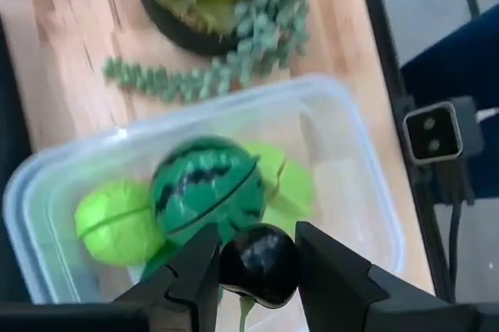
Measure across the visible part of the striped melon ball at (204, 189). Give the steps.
Physical size ≈ 5.6 cm
Opposite edges: (151, 192), (263, 187)
Apparent size = √((263 - 151)² + (192 - 187)²) = 112 px
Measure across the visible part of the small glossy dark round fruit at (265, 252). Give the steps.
Physical size ≈ 2.2 cm
Opposite edges: (247, 295), (277, 227)
Apparent size = √((277 - 247)² + (295 - 227)²) = 74 px
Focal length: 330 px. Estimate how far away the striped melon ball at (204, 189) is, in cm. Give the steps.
Depth = focal length · physical size / apparent size = 330 · 5.6 / 112 = 16.5 cm
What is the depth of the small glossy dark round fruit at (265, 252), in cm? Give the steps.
Depth = focal length · physical size / apparent size = 330 · 2.2 / 74 = 9.8 cm
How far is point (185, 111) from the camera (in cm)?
15.1
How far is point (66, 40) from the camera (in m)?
0.217
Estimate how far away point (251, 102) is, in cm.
16.1
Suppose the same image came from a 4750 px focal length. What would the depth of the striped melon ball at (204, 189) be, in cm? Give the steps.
Depth = focal length · physical size / apparent size = 4750 · 5.6 / 112 = 237.5 cm
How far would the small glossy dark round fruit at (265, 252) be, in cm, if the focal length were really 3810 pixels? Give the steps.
Depth = focal length · physical size / apparent size = 3810 · 2.2 / 74 = 113.3 cm
